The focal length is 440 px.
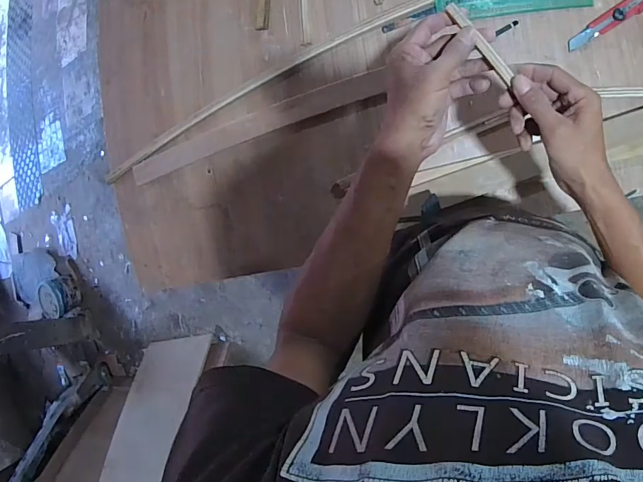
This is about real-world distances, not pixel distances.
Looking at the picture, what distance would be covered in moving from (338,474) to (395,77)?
32.5cm

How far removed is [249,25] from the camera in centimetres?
69.2

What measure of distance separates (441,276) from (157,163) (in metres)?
0.636

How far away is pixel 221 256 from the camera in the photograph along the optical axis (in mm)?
788

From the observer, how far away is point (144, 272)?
84.3cm

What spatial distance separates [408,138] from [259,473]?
0.969 feet

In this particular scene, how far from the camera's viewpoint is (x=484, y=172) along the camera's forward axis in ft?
1.961

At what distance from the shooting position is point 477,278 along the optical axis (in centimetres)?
32.9

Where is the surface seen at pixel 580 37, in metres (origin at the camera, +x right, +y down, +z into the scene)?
(0.379, -0.315, 0.526)

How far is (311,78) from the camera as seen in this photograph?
2.204 ft

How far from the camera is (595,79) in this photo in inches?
21.18

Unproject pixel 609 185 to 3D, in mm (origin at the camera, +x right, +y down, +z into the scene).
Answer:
(250, -46, 320)

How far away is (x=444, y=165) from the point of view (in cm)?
63.6

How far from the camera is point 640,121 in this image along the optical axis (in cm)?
51.7

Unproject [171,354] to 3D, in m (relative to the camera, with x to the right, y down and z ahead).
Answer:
(-0.650, 0.459, 1.688)
